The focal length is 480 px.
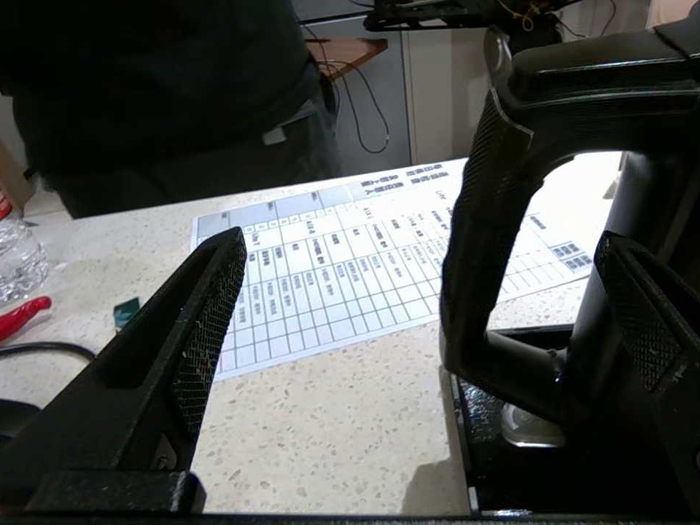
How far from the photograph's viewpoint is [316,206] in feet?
1.445

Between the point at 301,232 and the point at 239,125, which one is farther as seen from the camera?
the point at 239,125

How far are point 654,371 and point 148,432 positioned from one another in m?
0.091

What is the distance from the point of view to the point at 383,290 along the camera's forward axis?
0.338m

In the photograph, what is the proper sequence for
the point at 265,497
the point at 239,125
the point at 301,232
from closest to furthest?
the point at 265,497 < the point at 301,232 < the point at 239,125

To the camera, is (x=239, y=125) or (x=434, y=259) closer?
(x=434, y=259)

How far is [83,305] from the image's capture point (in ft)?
1.218

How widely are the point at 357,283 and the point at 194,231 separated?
17.5 centimetres

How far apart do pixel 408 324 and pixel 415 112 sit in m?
1.500

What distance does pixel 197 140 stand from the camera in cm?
52.9

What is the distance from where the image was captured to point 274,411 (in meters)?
0.269

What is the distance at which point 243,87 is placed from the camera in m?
0.506

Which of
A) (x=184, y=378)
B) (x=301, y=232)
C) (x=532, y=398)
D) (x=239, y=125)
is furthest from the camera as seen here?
(x=239, y=125)

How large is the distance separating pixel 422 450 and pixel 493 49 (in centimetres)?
126.4

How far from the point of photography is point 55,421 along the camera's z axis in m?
0.069

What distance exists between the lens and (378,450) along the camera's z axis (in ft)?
0.788

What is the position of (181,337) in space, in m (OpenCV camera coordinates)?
(-0.029, 0.013, 0.083)

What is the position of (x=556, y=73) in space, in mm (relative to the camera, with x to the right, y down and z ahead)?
(48, -44, 107)

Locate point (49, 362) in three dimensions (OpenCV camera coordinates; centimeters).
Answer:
(-19.8, 6.6, 32.6)

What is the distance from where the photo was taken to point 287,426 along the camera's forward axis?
0.260 meters

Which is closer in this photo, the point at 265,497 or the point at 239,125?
the point at 265,497

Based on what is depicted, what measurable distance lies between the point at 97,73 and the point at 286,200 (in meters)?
0.223

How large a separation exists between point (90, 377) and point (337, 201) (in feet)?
1.233
